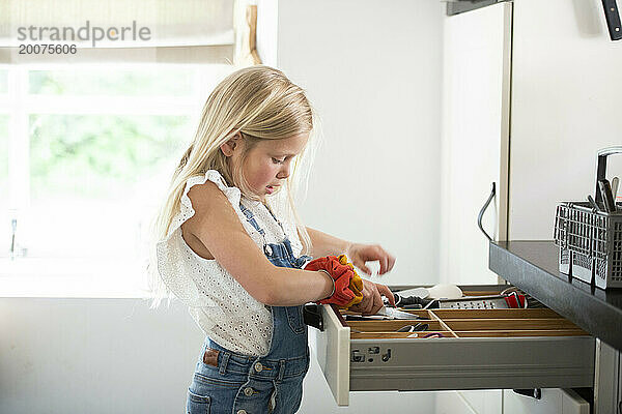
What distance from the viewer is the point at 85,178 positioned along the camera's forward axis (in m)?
3.39

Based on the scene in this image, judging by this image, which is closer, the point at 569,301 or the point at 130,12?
the point at 569,301

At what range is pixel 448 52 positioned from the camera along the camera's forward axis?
2.79 m

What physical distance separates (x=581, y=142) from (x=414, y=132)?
772 millimetres

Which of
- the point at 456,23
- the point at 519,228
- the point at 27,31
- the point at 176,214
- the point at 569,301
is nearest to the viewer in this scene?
the point at 569,301

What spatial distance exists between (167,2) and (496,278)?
171 centimetres

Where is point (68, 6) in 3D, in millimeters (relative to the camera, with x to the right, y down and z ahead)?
(-913, -757, 3172)

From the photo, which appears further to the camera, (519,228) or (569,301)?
(519,228)

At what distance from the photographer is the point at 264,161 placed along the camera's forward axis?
1.70 metres

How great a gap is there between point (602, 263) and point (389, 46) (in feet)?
5.43

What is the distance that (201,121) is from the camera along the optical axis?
69.2 inches

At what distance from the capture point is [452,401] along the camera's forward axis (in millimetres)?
2670

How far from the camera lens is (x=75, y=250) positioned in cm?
336

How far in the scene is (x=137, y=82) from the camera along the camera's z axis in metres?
3.34

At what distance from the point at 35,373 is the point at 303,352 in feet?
4.88

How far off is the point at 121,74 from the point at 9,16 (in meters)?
0.46

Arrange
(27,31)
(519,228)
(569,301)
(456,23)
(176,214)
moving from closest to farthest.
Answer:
(569,301) < (176,214) < (519,228) < (456,23) < (27,31)

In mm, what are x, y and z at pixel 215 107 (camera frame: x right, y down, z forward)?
(-197, -206, 1729)

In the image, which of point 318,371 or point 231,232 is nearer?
point 231,232

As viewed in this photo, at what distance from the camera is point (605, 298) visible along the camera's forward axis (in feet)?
4.17

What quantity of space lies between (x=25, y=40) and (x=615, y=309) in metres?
2.61

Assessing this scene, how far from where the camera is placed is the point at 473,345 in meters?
1.41

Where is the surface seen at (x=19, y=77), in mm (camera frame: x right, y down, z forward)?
(-1149, -512, 3309)
